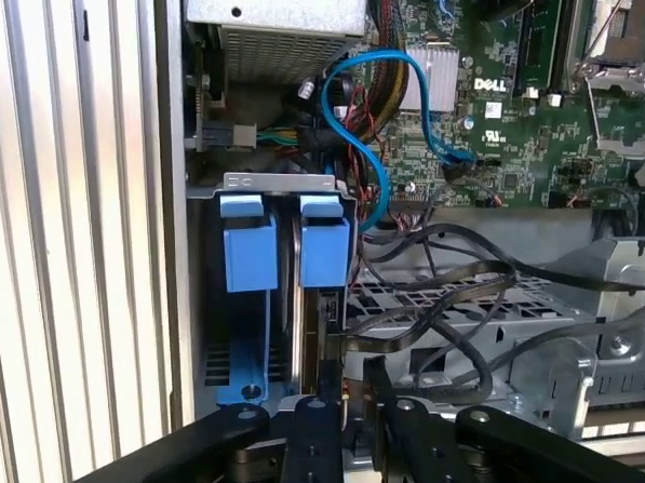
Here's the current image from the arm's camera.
Q1. How far does the camera sit from the disk seen at (303, 337) in centimeters? Format: JSON
A1. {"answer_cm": 19}

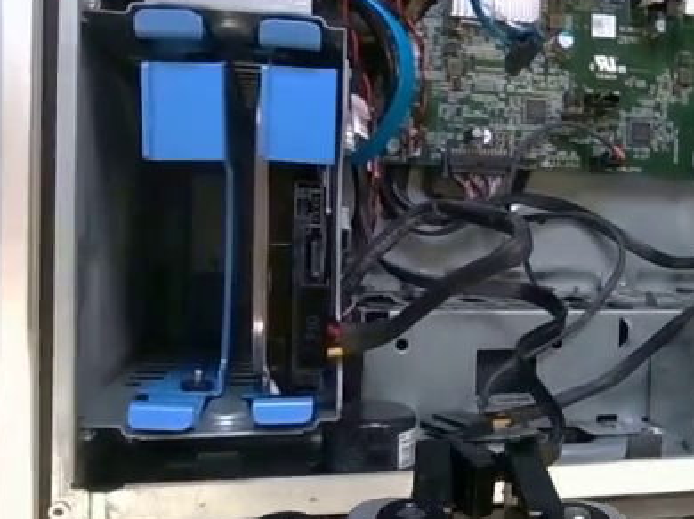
Q2. How far does the camera sit from the green circuit board seen at (636, 68) in centimeters? Format: JSON
A2. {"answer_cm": 35}

